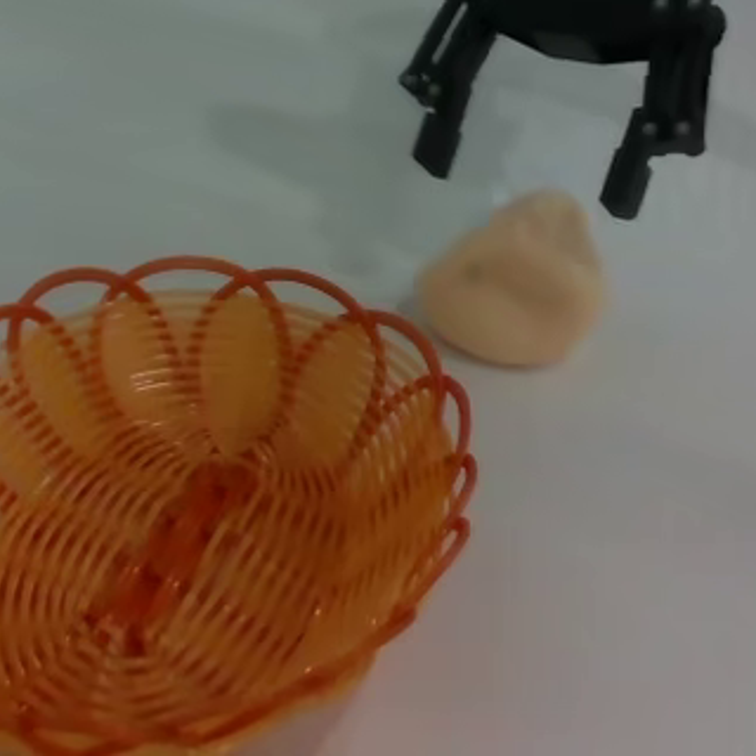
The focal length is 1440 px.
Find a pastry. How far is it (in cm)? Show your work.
Pixel: (516, 287)
Edges: (454, 348), (589, 232)
Size in pixels = √((589 - 454)² + (348 - 232)²) = 178 px
True size ≈ 5.9 cm
Depth = focal length × true size / size in pixels = 1440 × 5.9 / 178 = 47.7 cm
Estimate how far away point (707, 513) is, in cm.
43.3
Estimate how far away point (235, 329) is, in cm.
44.1
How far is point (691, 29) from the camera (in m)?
0.452
